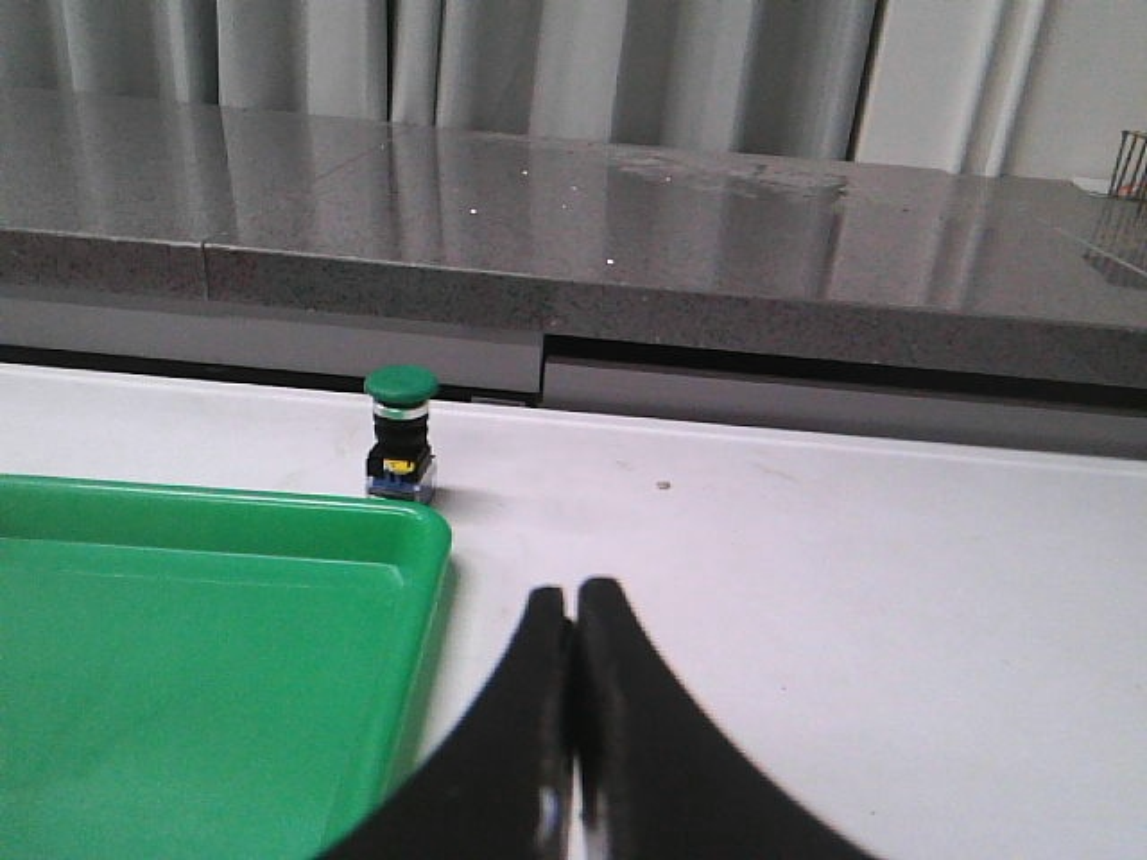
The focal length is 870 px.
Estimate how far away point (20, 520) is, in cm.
44.1
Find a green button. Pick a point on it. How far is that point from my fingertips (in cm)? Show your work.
Where the fingertips would meet: at (585, 649), depth ~ 11.7 cm
Green button: at (396, 384), depth ~ 46.5 cm
Ahead = object depth - fingertip depth = 46.5 - 11.7 = 34.8 cm
Right of the fingertips ~ -9.8 cm
Down from the fingertips ~ -4.6 cm
Distance = sqrt(ahead**2 + right**2 + down**2) = sqrt(34.8**2 + (-9.8)**2 + (-4.6)**2) = 36.4 cm
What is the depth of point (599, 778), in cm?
8.1
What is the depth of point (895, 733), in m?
0.368
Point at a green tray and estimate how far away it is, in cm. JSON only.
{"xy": [212, 645], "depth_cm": 38.6}
